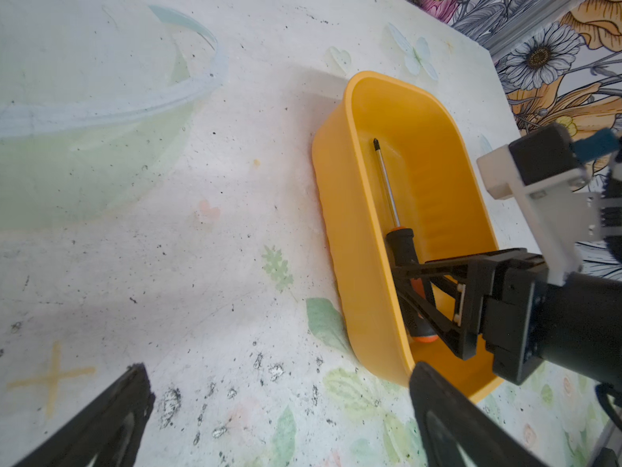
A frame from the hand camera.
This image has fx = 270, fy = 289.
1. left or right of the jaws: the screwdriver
right
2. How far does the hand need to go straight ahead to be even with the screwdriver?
~0.167 m
